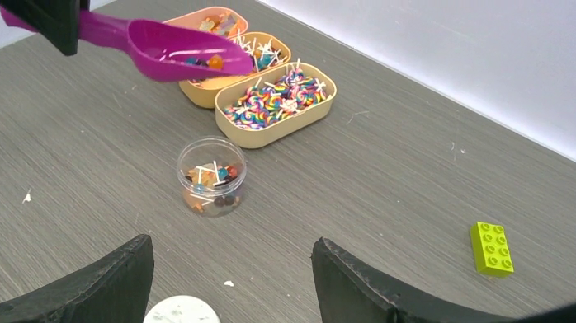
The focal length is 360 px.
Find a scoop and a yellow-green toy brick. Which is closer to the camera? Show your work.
Scoop: at (162, 45), depth ≈ 34.7 cm
Yellow-green toy brick: at (489, 243), depth ≈ 43.2 cm
Compare the depths: 34.7 < 43.2
Closer: scoop
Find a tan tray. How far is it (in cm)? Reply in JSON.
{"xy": [249, 139], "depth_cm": 49.9}
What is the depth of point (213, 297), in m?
0.39
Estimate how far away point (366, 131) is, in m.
0.56
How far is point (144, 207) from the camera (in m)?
0.46
